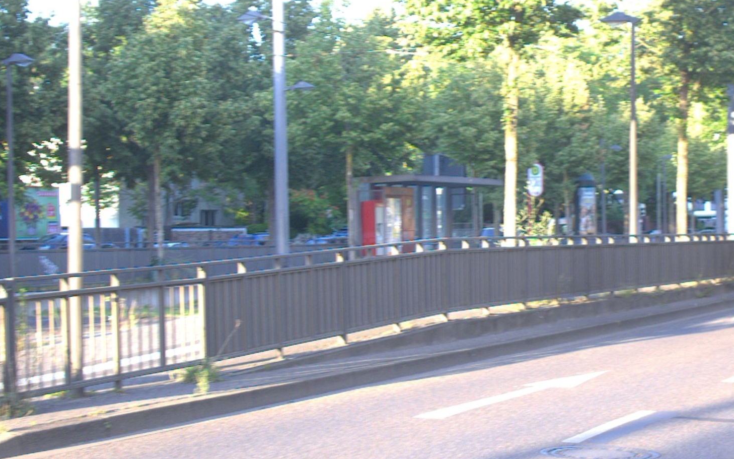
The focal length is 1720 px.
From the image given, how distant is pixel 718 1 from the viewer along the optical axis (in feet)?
104

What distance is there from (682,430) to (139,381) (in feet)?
13.9

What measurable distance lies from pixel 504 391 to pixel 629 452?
4119mm

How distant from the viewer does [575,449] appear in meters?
12.0

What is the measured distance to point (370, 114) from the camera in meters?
46.8

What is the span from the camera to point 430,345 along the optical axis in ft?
61.7

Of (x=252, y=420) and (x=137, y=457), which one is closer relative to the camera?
(x=137, y=457)

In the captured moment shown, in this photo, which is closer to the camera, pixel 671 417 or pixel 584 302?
pixel 671 417

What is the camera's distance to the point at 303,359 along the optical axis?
16.5 metres

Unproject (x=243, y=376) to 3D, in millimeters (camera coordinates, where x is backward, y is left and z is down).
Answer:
(-15173, 1088, 1283)

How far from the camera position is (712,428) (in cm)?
1323

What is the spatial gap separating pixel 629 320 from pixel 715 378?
7.59 m

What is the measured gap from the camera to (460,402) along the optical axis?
1489 cm

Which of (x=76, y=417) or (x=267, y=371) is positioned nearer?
(x=76, y=417)

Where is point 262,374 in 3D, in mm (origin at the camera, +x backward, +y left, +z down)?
(-15387, 933, 1283)

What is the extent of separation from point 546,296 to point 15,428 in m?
12.6

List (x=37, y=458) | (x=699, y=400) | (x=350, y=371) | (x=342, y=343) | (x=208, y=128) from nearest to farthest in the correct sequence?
(x=37, y=458)
(x=699, y=400)
(x=350, y=371)
(x=342, y=343)
(x=208, y=128)

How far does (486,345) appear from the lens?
1973 cm

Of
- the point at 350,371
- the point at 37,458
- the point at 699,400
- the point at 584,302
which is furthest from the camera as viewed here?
the point at 584,302

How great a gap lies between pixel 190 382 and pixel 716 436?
174 inches

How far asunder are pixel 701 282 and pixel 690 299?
1.47 metres

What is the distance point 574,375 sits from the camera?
58.5 ft

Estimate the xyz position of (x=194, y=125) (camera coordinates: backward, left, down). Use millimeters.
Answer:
(-36289, 3644, -2180)
